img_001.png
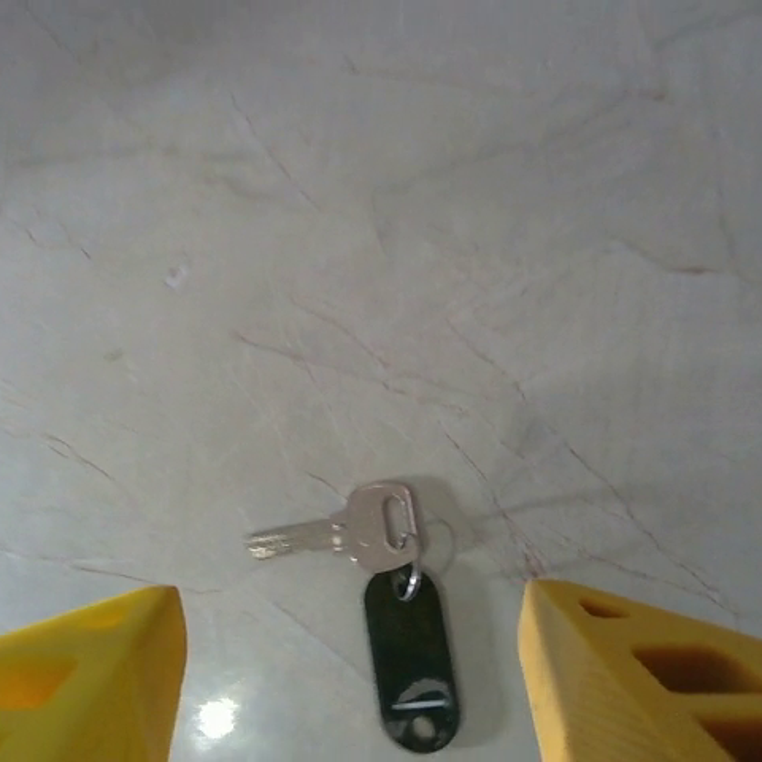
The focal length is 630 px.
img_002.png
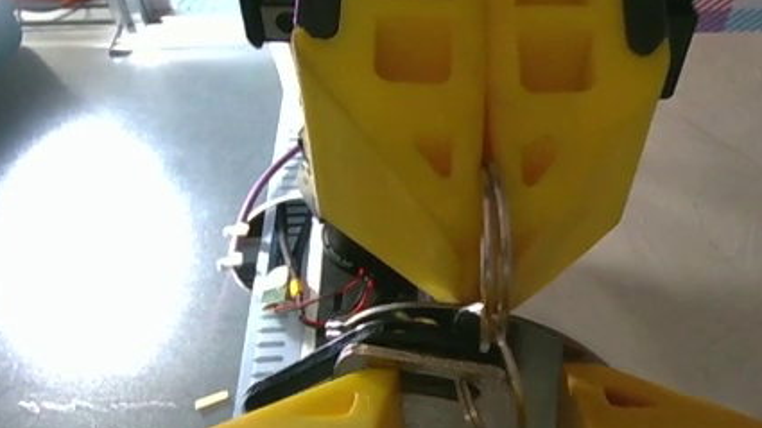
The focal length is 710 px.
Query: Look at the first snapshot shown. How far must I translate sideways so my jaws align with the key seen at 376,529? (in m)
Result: right 0.009 meters
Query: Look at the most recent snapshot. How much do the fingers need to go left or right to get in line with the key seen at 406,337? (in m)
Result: left 0.010 meters
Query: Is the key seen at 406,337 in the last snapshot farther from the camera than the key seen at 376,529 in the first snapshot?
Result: no
